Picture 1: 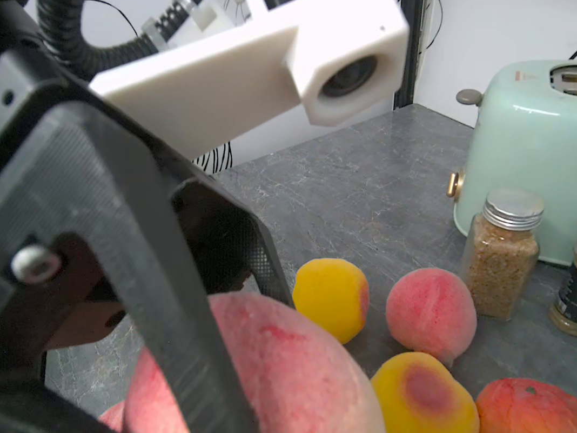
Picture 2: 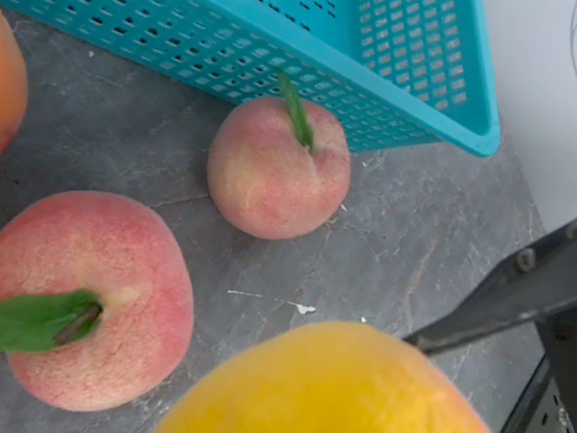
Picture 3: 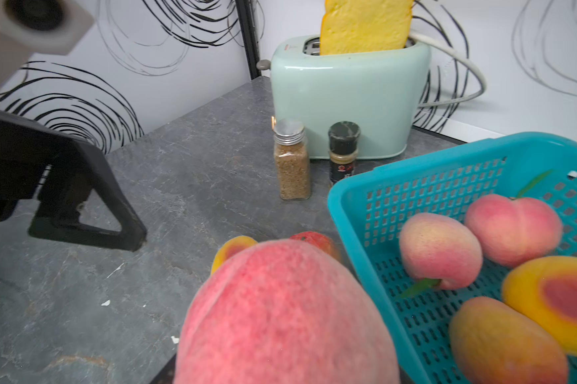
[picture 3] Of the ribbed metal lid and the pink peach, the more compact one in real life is the ribbed metal lid.
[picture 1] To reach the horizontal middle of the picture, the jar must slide left.
